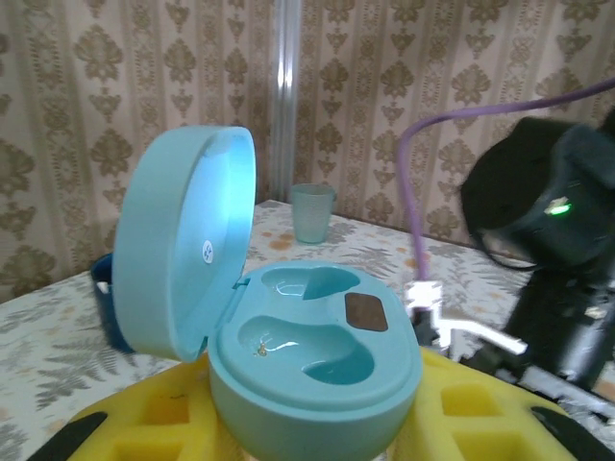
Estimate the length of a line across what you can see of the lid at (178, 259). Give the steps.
True span ≈ 3.9 cm
Edge pixels: (164, 356), (199, 126)
Apparent span = √((199 - 164)² + (356 - 126)²) = 233 px
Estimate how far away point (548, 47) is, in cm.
61.6
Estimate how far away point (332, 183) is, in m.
0.891
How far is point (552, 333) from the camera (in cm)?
21.7
